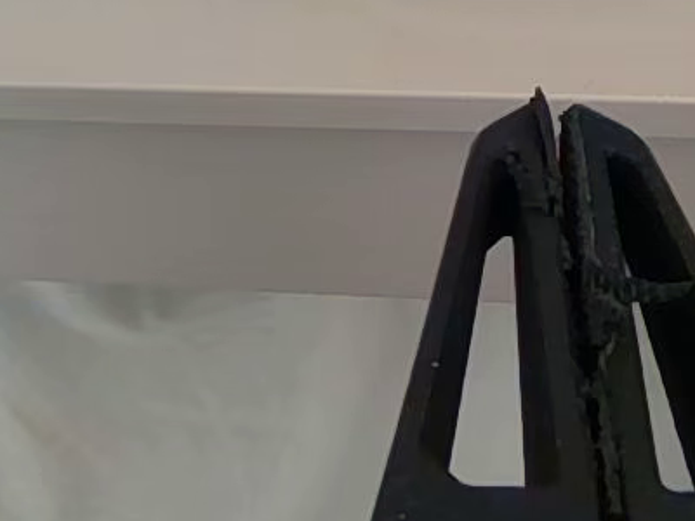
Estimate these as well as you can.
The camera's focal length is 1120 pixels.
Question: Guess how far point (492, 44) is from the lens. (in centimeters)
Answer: 35.9

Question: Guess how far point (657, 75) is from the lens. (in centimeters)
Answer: 33.8

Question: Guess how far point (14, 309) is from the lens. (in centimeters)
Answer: 62.7

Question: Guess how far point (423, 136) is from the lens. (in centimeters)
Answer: 35.4

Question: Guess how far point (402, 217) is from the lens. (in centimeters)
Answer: 38.3

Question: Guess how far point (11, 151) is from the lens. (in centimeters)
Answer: 39.2

